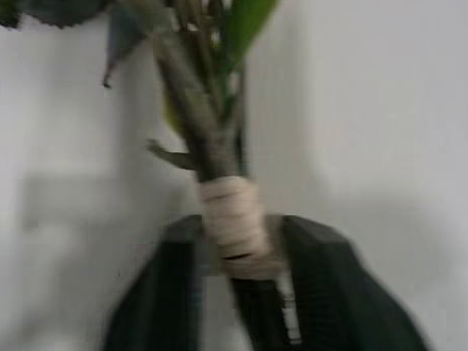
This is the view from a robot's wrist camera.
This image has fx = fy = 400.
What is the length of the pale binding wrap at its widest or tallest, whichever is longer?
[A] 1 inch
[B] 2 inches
[A] 1 inch
